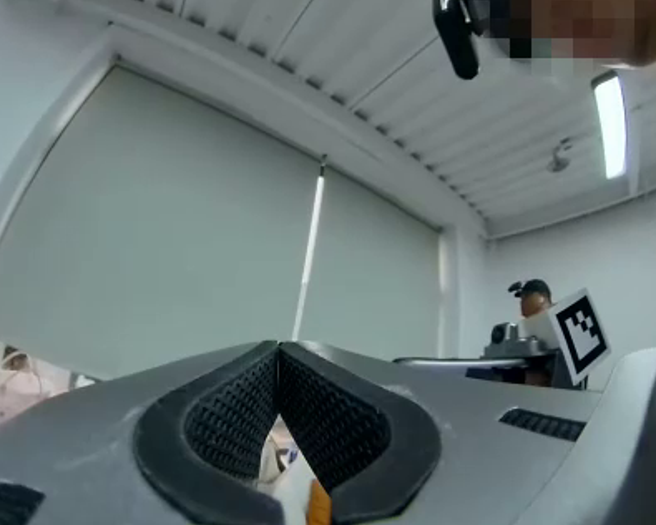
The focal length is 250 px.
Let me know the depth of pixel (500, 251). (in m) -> About 3.124m.
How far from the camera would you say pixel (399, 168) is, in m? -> About 2.106m.
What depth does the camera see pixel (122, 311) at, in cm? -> About 95.8cm.
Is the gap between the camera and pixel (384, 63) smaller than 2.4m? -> Yep.
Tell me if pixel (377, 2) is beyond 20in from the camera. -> Yep.
